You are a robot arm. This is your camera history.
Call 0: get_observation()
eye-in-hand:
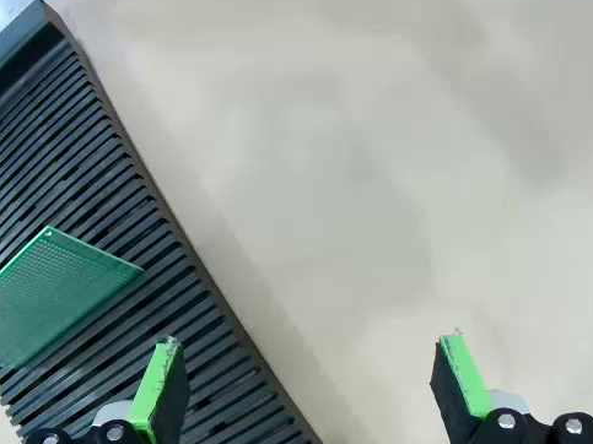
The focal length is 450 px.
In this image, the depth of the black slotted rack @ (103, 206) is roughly 9.5 in.
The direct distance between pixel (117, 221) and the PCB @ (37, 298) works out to 2.6 in.
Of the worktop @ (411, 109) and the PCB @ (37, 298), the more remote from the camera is the worktop.
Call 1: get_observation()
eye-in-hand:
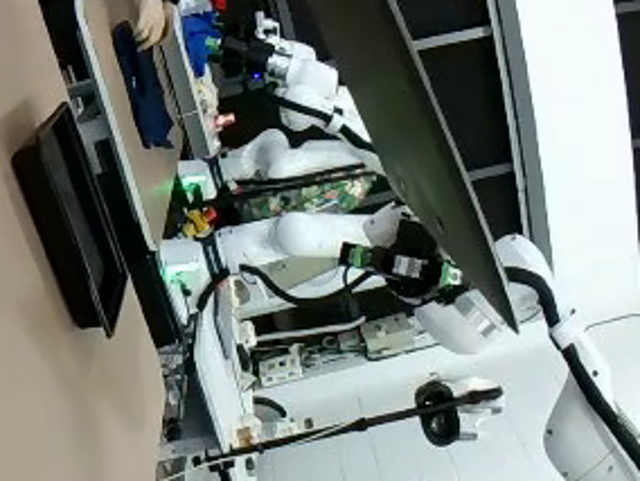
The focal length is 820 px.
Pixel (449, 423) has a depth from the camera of 78.4 in.
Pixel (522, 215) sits 205.8 in from the camera.
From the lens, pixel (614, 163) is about 190.4 in away.
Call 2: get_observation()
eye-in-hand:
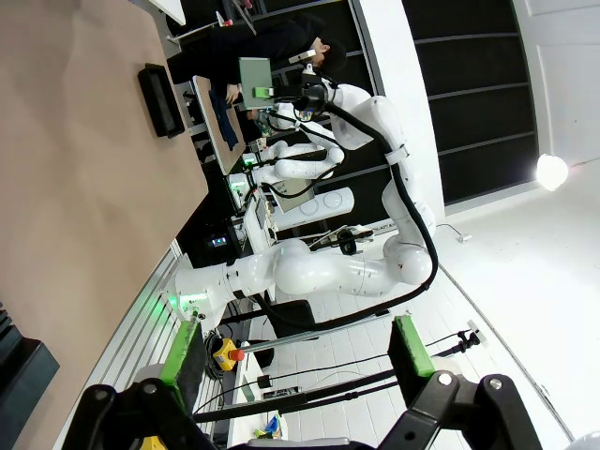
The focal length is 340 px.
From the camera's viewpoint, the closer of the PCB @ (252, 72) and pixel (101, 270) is pixel (101, 270).
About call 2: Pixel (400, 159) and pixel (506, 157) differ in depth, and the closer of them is pixel (400, 159).
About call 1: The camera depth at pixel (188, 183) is 100.8 in.
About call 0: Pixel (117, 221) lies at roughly 9.4 in from the camera.
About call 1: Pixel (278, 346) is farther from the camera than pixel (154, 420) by 170.2 in.
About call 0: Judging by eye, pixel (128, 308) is 9.1 in from the camera.
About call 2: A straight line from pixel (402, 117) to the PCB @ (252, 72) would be 168.6 in long.
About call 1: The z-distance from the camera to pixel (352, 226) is 78.1 in.
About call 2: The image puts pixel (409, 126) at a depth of 177.8 in.
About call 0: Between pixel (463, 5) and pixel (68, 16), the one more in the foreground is pixel (463, 5).
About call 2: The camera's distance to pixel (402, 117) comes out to 176.0 in.
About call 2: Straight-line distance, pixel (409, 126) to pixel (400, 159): 164.8 in.
